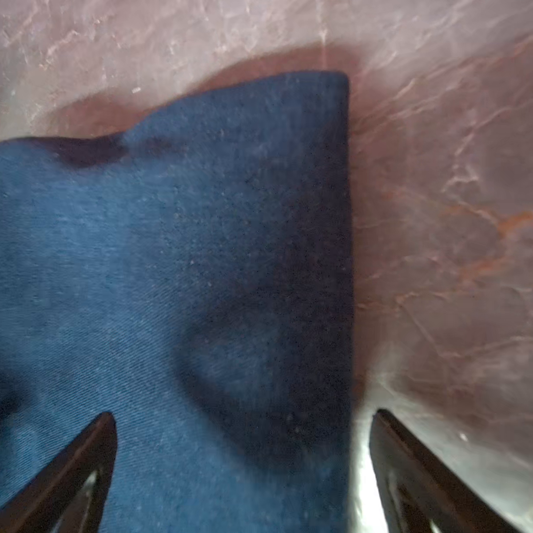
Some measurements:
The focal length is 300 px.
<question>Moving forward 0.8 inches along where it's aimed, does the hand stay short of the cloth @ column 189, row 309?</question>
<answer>yes</answer>
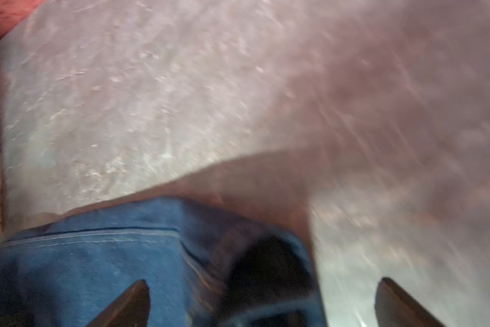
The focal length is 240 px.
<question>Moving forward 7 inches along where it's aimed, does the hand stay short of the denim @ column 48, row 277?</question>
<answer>no</answer>
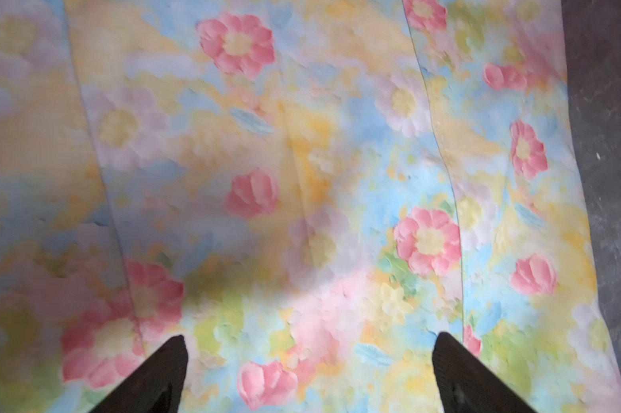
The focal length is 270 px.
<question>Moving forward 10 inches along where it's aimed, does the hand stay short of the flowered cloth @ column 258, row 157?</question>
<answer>no</answer>
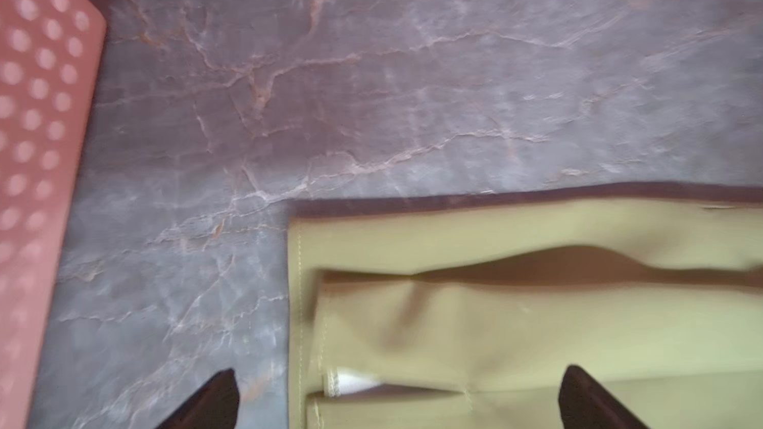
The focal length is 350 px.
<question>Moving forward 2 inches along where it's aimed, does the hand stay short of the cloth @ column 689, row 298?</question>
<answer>yes</answer>
